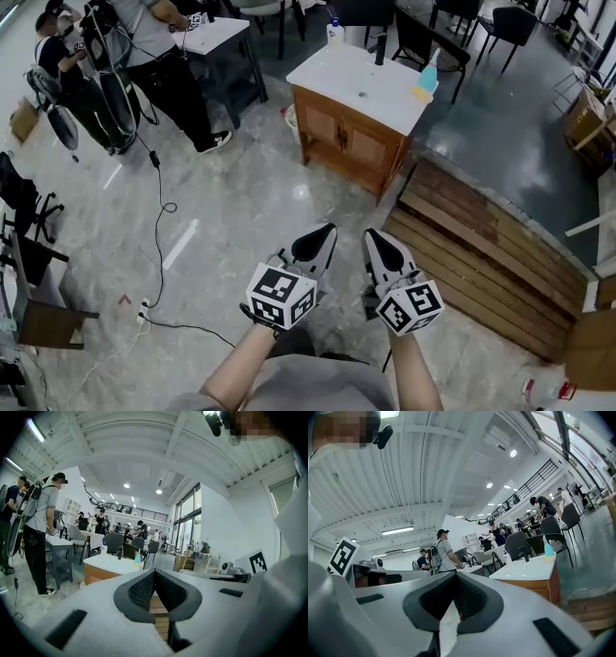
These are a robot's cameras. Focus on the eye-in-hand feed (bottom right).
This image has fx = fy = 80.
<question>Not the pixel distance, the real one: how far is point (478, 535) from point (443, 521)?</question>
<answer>Around 2.70 m</answer>
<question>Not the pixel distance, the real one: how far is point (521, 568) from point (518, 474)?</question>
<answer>Around 6.74 m</answer>
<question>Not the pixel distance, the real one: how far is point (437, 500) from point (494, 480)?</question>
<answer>Around 5.66 m</answer>
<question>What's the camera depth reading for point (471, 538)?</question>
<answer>Around 4.94 m</answer>
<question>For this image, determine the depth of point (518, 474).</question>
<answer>Around 4.39 m</answer>
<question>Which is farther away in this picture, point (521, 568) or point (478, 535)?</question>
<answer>Point (478, 535)</answer>
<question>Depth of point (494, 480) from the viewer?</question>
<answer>Around 5.67 m</answer>
